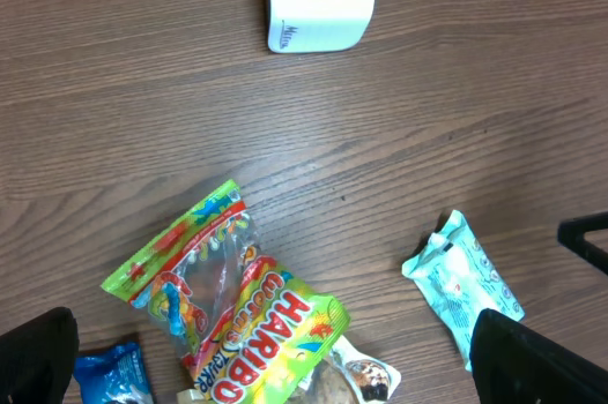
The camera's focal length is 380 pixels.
Q1. Give the end-effector-frame move to the white barcode scanner seen at (320, 16), all three parts. Reply in plain English.
A1. 4.3 cm right, 7.0 cm up and 27.6 cm forward, relative to the hand.

Q2. Forward gap along the approach axis between gripper tips and the Haribo bag seen at (253, 328)? Reply in plain English.
A2. I'd say 14.3 cm.

Q3. Relative to the hand, does the Haribo bag seen at (253, 328) fall on the left or right? Reply in plain English.
A3. Left, as far as I can tell.

